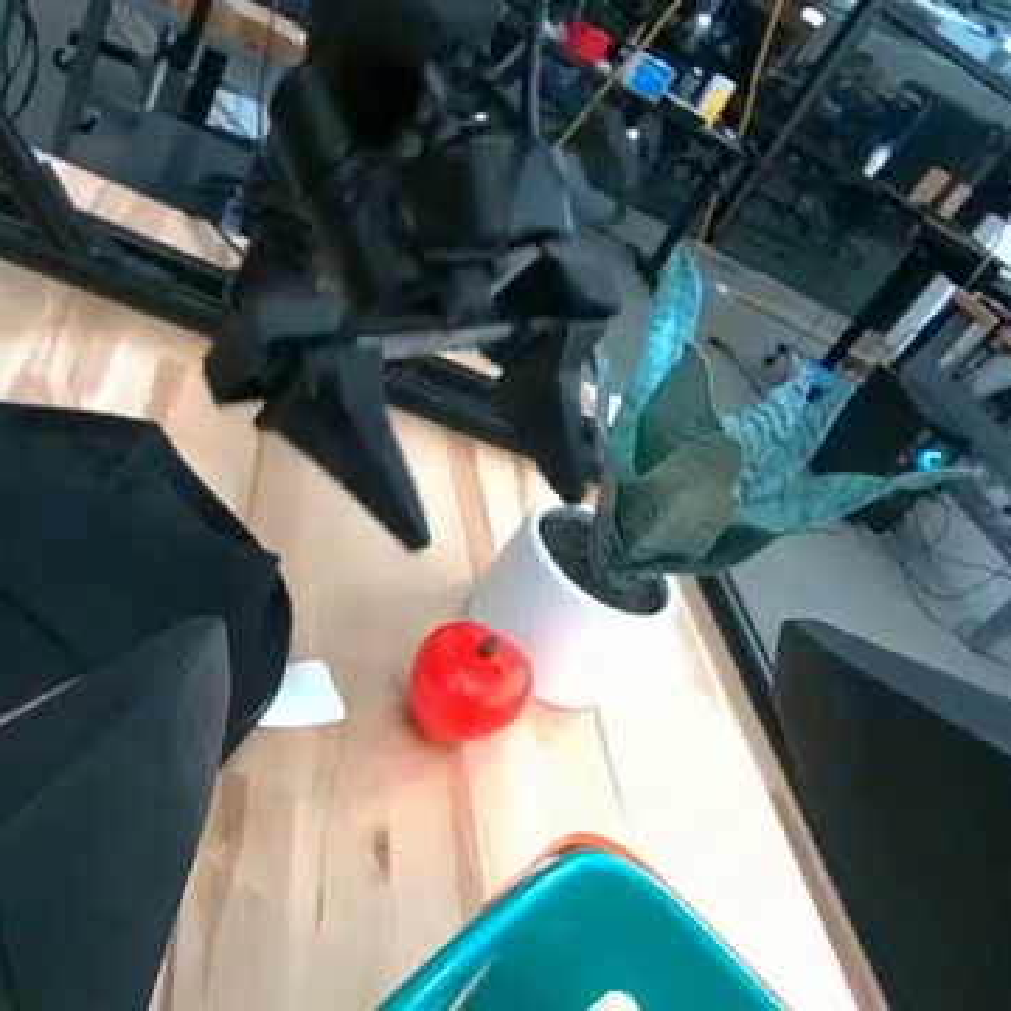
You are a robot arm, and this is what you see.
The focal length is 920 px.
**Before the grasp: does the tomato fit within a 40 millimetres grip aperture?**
No

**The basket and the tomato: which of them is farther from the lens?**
The tomato

